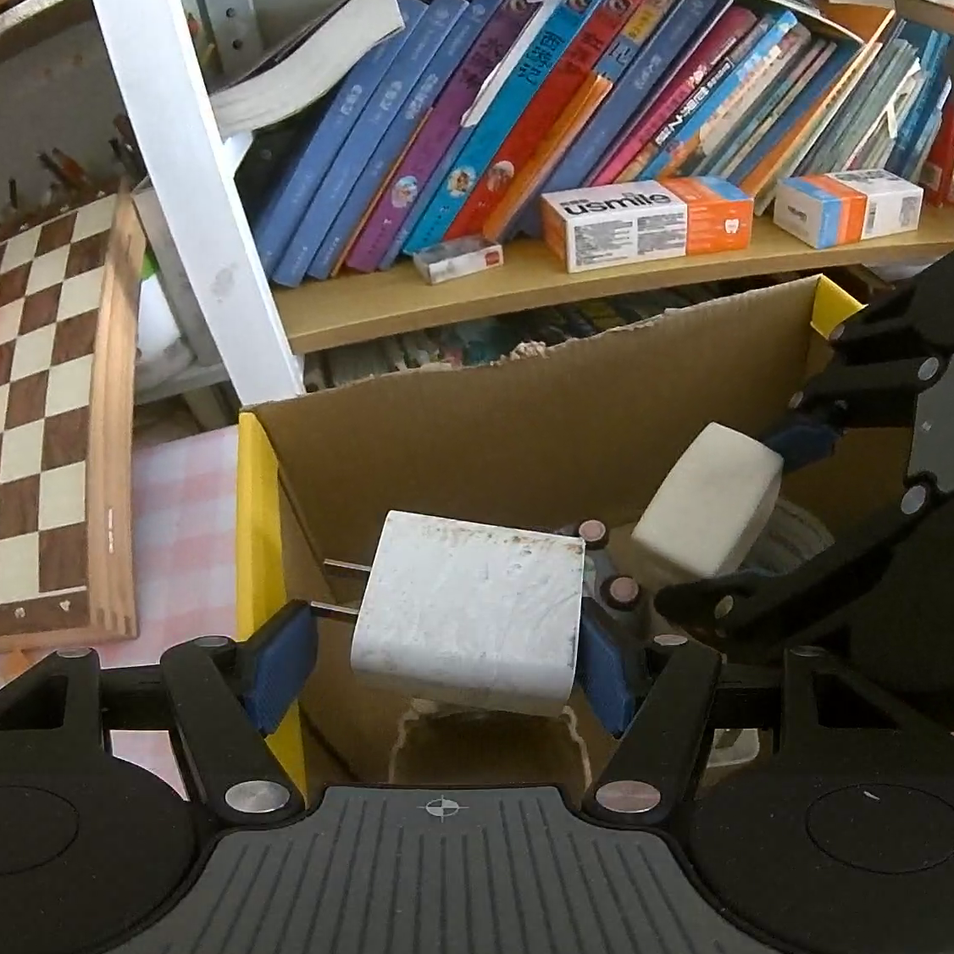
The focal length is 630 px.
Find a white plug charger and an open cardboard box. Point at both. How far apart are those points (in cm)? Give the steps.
White plug charger: at (474, 612), depth ≈ 13.3 cm
Open cardboard box: at (495, 425), depth ≈ 23.1 cm
Offset in the image plane ≈ 4.7 cm
Depth offset = 23.1 - 13.3 = 9.8 cm
Distance = √(offset in the image plane² + depth offset²) = √(4.7² + 9.8²) = 10.9 cm
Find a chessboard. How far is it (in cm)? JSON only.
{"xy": [20, 434], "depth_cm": 28.0}
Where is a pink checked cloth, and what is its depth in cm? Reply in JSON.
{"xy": [181, 518], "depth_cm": 34.1}
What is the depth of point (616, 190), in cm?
40.3
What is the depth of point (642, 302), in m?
0.532
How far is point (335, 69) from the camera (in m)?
0.304
